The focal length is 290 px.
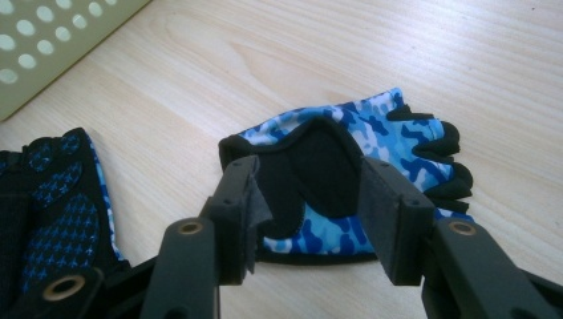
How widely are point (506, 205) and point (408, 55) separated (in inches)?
4.34

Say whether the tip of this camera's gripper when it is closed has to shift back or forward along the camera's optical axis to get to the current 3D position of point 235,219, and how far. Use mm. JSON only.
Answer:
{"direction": "back", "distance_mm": 42}

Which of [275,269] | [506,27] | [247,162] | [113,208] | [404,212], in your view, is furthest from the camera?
[506,27]

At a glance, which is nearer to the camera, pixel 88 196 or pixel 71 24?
pixel 88 196

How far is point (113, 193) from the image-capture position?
168mm

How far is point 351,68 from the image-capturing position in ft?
0.639

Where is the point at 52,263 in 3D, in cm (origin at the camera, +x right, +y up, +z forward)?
(-11.3, -5.1, 14.1)

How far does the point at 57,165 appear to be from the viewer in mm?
169

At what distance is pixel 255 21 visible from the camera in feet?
0.731

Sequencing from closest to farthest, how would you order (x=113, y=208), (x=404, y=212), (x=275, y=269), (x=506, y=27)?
(x=404, y=212) → (x=275, y=269) → (x=113, y=208) → (x=506, y=27)

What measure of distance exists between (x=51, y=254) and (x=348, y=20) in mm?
235

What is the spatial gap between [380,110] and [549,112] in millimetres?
102

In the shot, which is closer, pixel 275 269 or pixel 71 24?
pixel 275 269

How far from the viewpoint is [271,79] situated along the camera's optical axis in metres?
0.196

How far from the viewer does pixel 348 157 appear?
14.8cm

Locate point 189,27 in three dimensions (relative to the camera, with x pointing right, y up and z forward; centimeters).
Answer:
(-7.2, 10.4, 22.6)

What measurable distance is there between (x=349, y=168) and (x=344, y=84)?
71mm

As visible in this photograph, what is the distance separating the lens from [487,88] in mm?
179

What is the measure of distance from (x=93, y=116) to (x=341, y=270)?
7.31 inches

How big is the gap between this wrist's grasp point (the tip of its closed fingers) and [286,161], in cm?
4.0

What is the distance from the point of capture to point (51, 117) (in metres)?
0.197

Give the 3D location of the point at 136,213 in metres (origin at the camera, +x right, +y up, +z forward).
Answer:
(-0.081, -0.030, 0.161)

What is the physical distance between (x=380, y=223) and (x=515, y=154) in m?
0.131

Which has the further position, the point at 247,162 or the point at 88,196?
the point at 88,196

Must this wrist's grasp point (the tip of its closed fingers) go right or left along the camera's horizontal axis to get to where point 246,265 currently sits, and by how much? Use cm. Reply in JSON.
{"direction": "left", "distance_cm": 1.8}

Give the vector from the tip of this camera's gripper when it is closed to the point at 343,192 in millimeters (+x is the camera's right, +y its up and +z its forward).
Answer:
(21, -9, 24)

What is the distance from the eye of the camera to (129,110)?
19.4 cm
